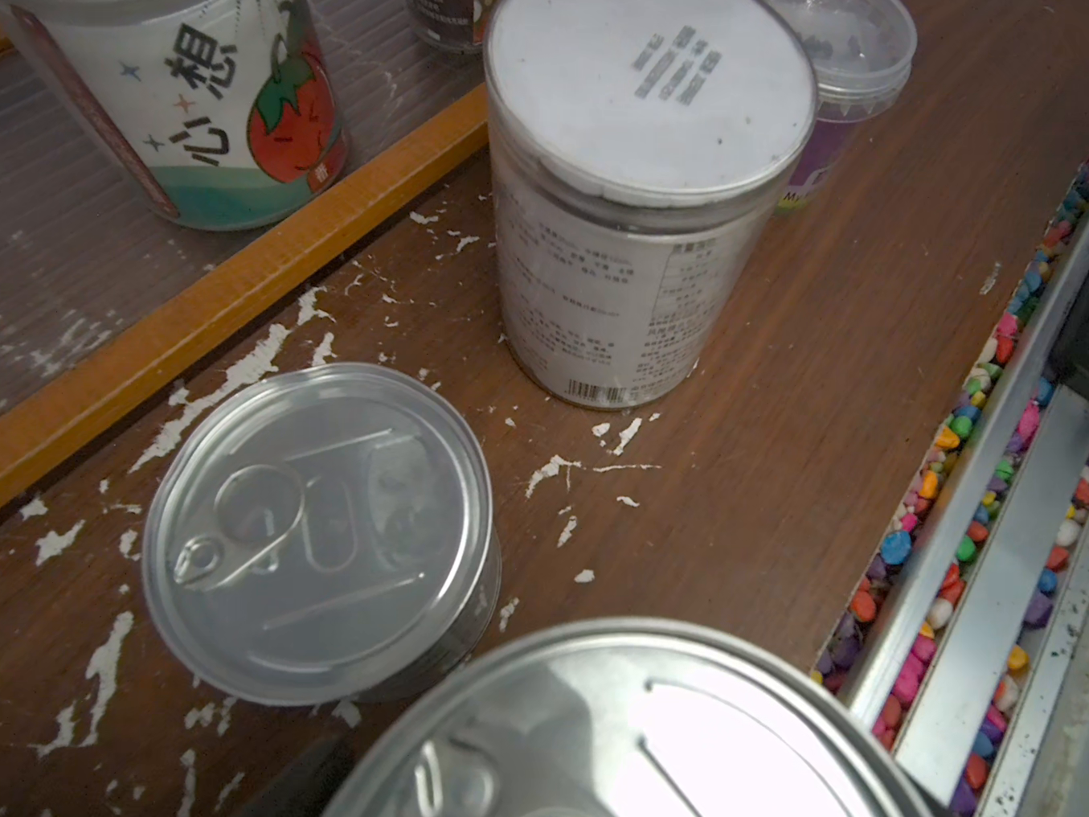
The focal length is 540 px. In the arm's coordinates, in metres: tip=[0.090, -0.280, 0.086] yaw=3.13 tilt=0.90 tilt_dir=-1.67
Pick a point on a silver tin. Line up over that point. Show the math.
Silver tin: pixel (315, 532)
Spot straight below the gripper: (556, 743)
Error right in the image ≈ -0.060 m
Error up in the image ≈ 0.043 m
Image right, in the arm's axes = (cos(yaw), sin(yaw)) = (cos(3.13), sin(3.13)) = (-1.000, 0.012)
Image up, in the arm's axes = (-sin(yaw), cos(yaw)) = (-0.012, -1.000)
Move = error right × image right + error up × image up = -0.060 × (-1.000, 0.012) + 0.043 × (-0.012, -1.000) = (0.059, -0.044) m
Target = tip + move = (0.090, -0.280) + (0.059, -0.044) = (0.149, -0.324) m
Length of the move = √(0.059² + (-0.044)²) = 0.074 m
Lined up before moving (within 0.02 m)? 0.074 ≥ 0.02, so no
